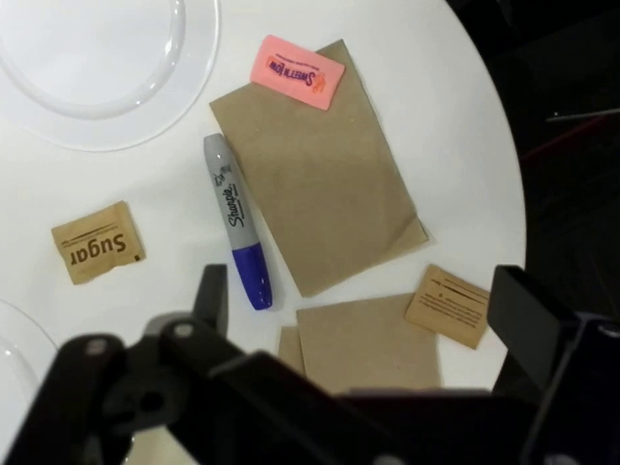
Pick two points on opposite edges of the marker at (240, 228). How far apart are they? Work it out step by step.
Physical size: about 13.7 cm
Endpoints: (212, 134), (264, 308)
Size in the image = sqrt((264 - 212)^2 + (308 - 134)^2) = 182 px
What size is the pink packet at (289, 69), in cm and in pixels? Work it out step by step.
Physical size: about 6.2 cm
Endpoints: (257, 56), (336, 88)
Size in the image = sqrt((336 - 257)^2 + (88 - 56)^2) = 85 px
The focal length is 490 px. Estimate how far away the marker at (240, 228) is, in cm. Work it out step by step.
Distance = focal length * physical size / size in the image = 490 * 13.7 / 182 = 36.9 cm
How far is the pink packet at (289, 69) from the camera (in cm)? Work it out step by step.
Distance = focal length * physical size / size in the image = 490 * 6.2 / 85 = 35.7 cm
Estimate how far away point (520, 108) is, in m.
1.098
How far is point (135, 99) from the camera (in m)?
0.361
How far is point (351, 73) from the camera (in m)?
0.354
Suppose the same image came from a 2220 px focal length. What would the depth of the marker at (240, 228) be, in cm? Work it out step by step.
Distance = focal length * physical size / size in the image = 2220 * 13.7 / 182 = 167.1 cm
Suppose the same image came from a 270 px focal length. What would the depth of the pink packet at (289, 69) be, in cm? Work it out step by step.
Distance = focal length * physical size / size in the image = 270 * 6.2 / 85 = 19.7 cm
